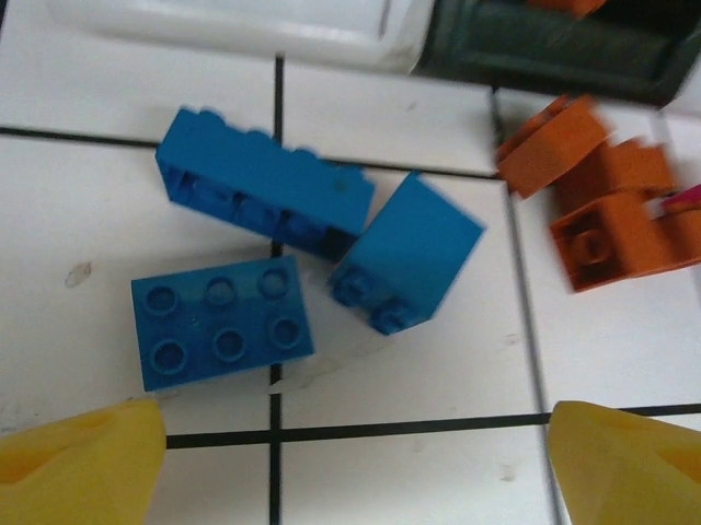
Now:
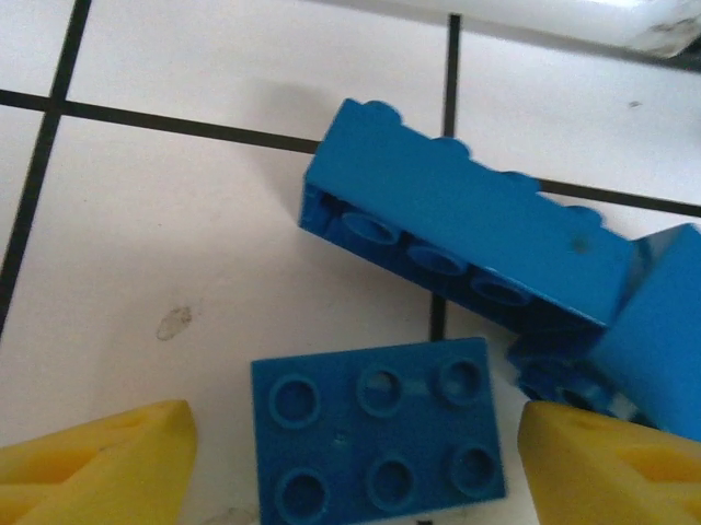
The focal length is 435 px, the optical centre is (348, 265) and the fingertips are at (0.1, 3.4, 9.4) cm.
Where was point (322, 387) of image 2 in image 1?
[179, 289]
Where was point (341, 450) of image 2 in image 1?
[196, 328]
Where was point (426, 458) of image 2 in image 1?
[253, 328]
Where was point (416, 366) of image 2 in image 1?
[245, 275]
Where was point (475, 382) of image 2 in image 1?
[286, 280]
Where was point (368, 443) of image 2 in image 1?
[214, 323]
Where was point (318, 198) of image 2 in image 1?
[177, 178]
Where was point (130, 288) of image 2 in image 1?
[41, 253]
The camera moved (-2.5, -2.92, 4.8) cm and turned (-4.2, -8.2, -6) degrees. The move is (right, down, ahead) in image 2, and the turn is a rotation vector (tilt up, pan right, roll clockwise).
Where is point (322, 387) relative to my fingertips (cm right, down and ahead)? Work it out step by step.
Match in image 1: (179, 289)
Lens distortion: small
With the camera's turn undone = (179, 289) rotated by (4.2, 8.2, 6) degrees = (247, 243)
Parallax in y = 243 − 387 = -144 px
Pixels from centre = 243 − 265 = -22 px
Depth = (focal length × move down − pixels from centre × move ahead) / parallax = (435 × (-2.92) − (-22) × 4.8) / (-144) = (-1270.2 − (-105.6)) / (-144) = -1164.6 / (-144) = 8.1 cm
Right of the camera = (x − centre x) × depth / focal length = (322 − 348) × 8.1 / 435 = -0.5 cm
Down from the camera = (y − centre y) × depth / focal length = (387 − 265) × 8.1 / 435 = 2.3 cm
Offset = (right, down, depth) − fingertips = (-0.5, 2.3, 8.1) − (0.1, 3.4, 9.4) = (-0.6, -1.1, -1.3) cm
Would the fingertips close on that exact spot? maybe
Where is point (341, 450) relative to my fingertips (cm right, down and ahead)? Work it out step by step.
Match in image 1: (196, 328)
Lens distortion: small
With the camera's turn undone = (196, 328) rotated by (4.2, 8.2, 6) degrees = (260, 282)
Parallax in y = 282 − 450 = -168 px
Pixels from centre = 282 − 265 = 17 px
Depth = (focal length × move down − pixels from centre × move ahead) / parallax = (435 × (-2.92) − 17 × 4.8) / (-168) = (-1270.2 − 81.6) / (-168) = -1351.8 / (-168) = 8.0 cm
Right of the camera = (x − centre x) × depth / focal length = (341 − 348) × 8.0 / 435 = -0.1 cm
Down from the camera = (y − centre y) × depth / focal length = (450 − 265) × 8.0 / 435 = 3.4 cm
Offset = (right, down, depth) − fingertips = (-0.1, 3.4, 8.0) − (0.1, 3.4, 9.4) = (-0.2, 0.0, -1.4) cm
Would the fingertips close on that exact spot? yes
